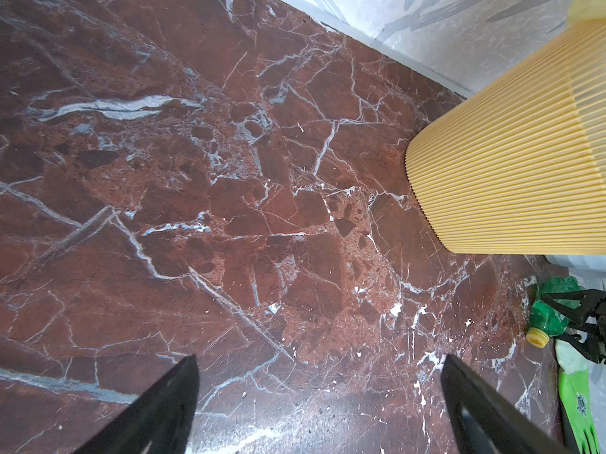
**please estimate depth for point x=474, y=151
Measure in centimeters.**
28.5 centimetres, roughly.

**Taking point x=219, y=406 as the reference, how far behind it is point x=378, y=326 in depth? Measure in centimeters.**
Point x=378, y=326 is 8.4 centimetres farther back.

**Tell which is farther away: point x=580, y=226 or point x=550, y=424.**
Point x=550, y=424, by depth.

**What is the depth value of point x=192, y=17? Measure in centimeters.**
I'd estimate 28.1 centimetres.

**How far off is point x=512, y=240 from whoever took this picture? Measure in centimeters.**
Looks like 29.7 centimetres.

